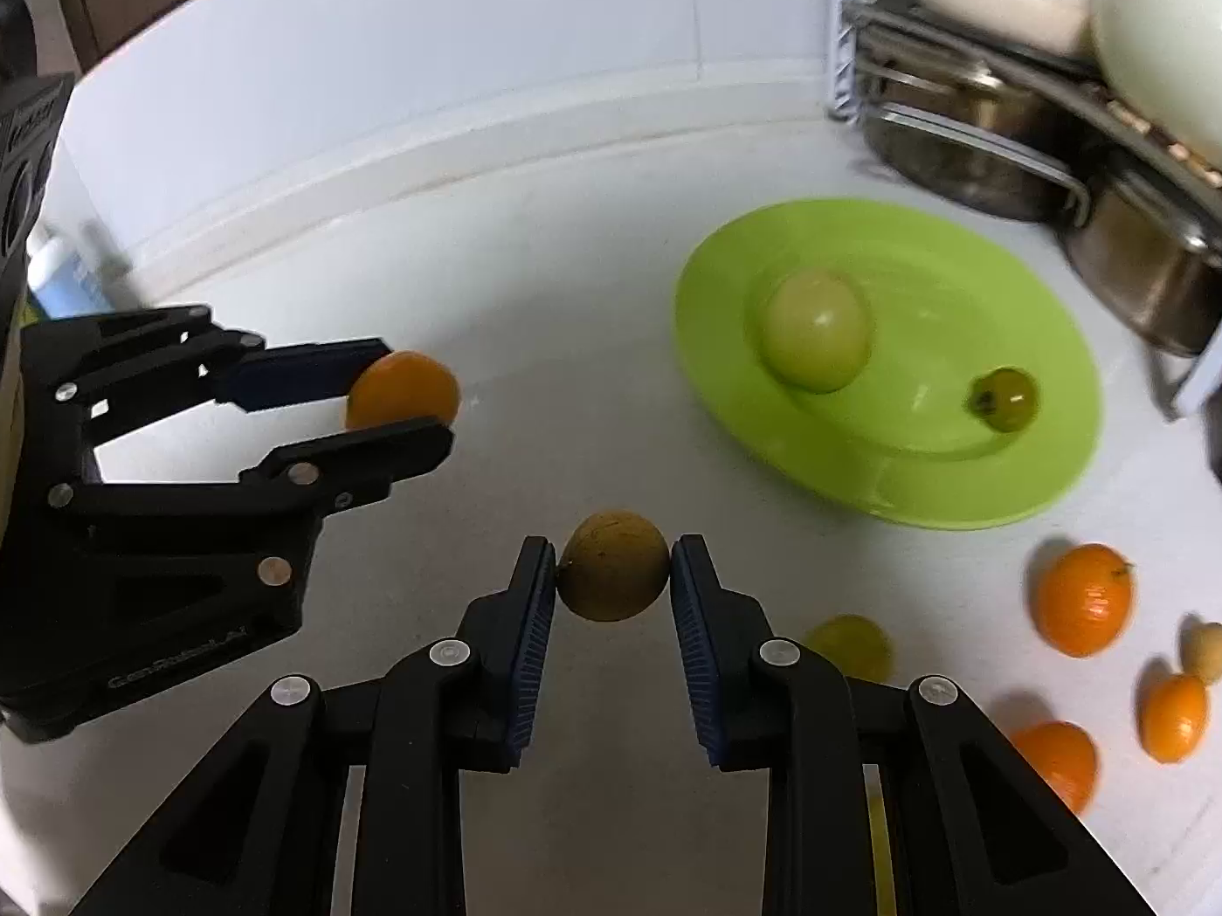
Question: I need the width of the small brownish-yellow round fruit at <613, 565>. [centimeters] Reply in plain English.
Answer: It measures about 2.4 cm.

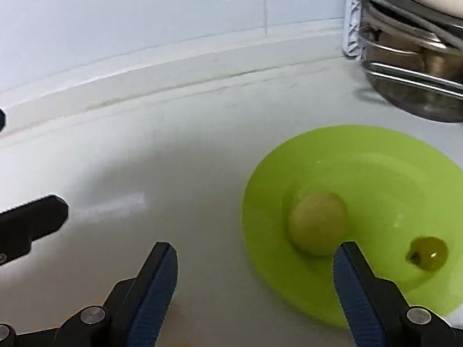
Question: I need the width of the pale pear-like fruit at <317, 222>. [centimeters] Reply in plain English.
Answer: It measures about 4.5 cm.

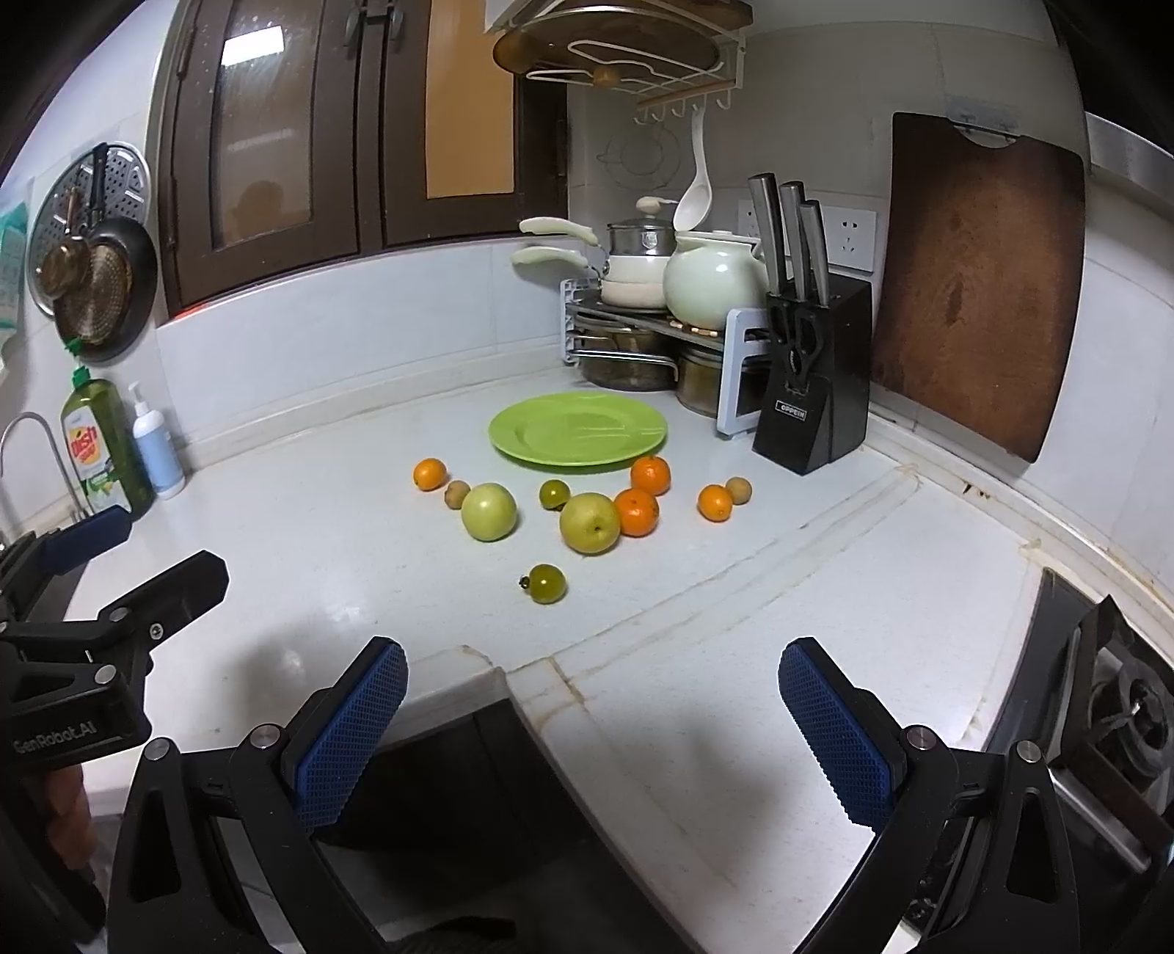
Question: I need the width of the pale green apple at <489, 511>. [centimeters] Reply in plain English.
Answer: It measures about 5.0 cm.

